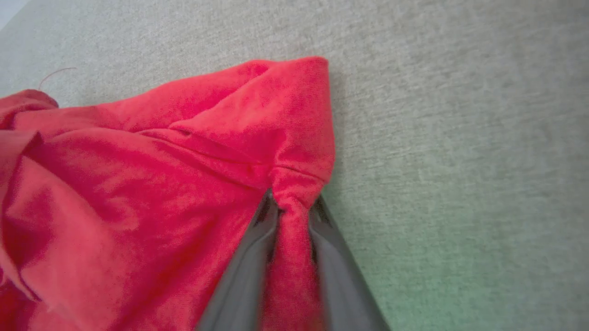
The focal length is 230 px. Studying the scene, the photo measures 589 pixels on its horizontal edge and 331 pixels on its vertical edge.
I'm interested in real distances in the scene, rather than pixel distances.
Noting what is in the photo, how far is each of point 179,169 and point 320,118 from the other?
6.5cm

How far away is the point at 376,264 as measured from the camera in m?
0.092

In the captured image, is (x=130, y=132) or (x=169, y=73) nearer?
(x=130, y=132)

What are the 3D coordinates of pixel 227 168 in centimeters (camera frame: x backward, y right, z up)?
(-9.6, -2.8, -0.2)

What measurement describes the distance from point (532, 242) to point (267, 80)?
113mm

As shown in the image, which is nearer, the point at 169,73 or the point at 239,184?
the point at 239,184

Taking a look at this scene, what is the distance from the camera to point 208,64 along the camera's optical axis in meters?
0.120

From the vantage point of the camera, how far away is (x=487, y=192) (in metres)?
0.080

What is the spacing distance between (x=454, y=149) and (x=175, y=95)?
0.123 meters

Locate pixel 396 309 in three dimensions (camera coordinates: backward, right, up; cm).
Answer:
(-9.0, 4.2, -5.8)

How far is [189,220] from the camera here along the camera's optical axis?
9.7cm

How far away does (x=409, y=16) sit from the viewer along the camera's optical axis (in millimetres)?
90

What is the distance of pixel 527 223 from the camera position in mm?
76

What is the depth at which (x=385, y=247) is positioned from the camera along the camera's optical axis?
0.091m

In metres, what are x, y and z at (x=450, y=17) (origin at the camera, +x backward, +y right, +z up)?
(-0.086, 0.061, 0.057)

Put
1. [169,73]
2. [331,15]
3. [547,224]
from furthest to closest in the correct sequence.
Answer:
[169,73] > [331,15] > [547,224]

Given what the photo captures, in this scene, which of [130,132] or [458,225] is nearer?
[458,225]

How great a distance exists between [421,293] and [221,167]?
9.5 centimetres

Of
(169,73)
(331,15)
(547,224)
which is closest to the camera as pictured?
(547,224)

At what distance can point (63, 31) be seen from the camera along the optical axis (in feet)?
0.622

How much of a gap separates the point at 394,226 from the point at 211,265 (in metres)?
0.075

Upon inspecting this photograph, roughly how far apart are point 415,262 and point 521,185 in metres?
0.046

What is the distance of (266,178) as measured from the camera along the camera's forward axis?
9.5 cm
